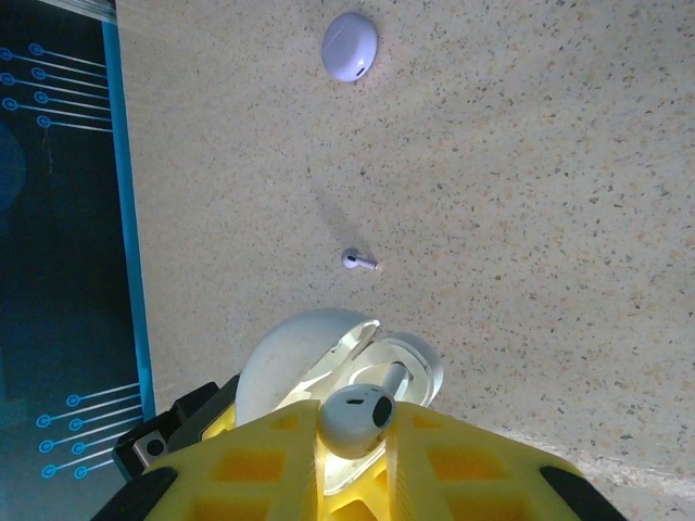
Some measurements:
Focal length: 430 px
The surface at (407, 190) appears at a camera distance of 12.4 inches.
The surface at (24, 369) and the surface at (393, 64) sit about 25.6 inches from each other.
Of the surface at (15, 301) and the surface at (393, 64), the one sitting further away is the surface at (15, 301).
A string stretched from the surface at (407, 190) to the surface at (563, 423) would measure 7.2 inches.
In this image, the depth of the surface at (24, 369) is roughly 23.8 inches.
